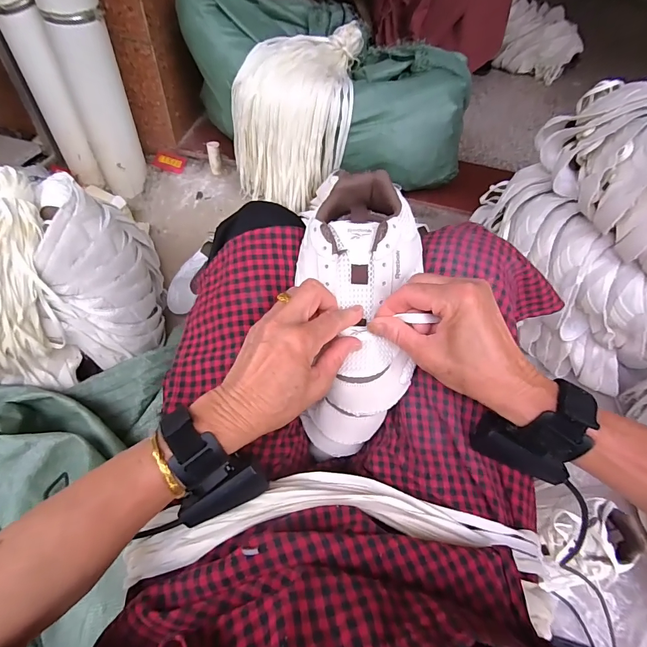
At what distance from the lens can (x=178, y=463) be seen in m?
0.258

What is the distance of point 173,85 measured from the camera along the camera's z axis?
92.7cm

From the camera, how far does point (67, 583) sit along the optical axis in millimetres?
224

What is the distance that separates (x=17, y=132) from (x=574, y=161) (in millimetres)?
1403

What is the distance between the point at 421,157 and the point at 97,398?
837mm

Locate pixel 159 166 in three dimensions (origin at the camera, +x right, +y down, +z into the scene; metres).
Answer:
(-0.446, -0.423, 1.005)

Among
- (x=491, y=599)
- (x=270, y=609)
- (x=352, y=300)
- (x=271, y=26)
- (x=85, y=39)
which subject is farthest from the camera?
(x=271, y=26)

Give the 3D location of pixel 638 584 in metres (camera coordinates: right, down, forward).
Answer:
(0.511, 0.427, 0.648)

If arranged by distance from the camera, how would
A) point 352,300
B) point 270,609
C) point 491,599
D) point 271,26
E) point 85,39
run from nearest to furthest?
point 270,609
point 491,599
point 352,300
point 85,39
point 271,26

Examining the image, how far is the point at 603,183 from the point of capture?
64.0cm

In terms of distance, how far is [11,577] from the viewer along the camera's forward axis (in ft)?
0.678

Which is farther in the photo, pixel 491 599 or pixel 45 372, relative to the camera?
pixel 45 372

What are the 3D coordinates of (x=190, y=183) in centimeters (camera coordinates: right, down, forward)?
(-36.0, -37.4, 100.2)

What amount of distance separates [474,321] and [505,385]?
5.1cm

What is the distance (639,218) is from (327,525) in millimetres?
651

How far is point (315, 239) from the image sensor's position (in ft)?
1.150

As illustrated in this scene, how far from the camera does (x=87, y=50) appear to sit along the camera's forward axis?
2.416 feet

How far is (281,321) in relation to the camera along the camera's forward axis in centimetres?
28.6

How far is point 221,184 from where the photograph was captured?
3.281 ft

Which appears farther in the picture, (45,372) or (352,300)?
(45,372)

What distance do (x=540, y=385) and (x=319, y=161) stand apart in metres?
0.721

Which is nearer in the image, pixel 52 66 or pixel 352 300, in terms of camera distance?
pixel 352 300

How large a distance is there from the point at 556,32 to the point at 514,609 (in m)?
1.670
